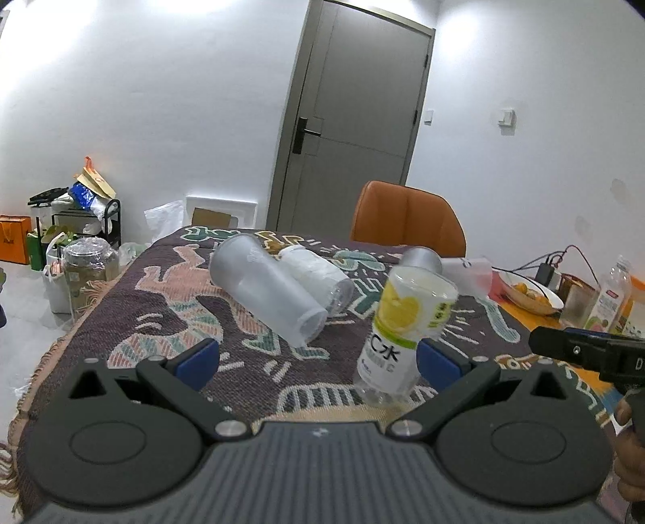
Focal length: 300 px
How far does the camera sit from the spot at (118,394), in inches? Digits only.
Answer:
2.5
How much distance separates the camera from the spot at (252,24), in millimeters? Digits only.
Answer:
1302
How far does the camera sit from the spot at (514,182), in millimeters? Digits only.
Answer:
1025
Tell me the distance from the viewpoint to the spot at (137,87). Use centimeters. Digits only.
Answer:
129.6
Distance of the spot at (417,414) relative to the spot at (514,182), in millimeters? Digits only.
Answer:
1305
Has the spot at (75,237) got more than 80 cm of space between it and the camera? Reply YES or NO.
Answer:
YES
